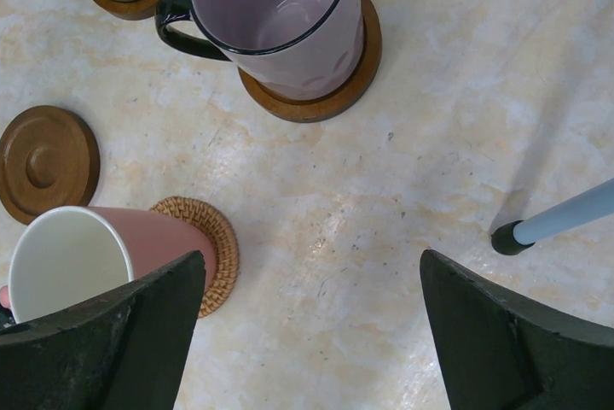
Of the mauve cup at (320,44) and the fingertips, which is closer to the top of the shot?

The mauve cup at (320,44) is closer to the top edge than the fingertips.

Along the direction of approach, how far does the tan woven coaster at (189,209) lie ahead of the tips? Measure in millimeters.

The tan woven coaster at (189,209) is 108 mm ahead.

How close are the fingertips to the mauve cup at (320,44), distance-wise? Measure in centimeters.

Close to 11.4 cm.

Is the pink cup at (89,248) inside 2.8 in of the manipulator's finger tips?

Nope.

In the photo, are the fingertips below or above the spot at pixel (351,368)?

The fingertips appear above the spot at pixel (351,368) in the photo.

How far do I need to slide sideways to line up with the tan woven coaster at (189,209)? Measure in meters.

For the tan woven coaster at (189,209): 0.101 m left.

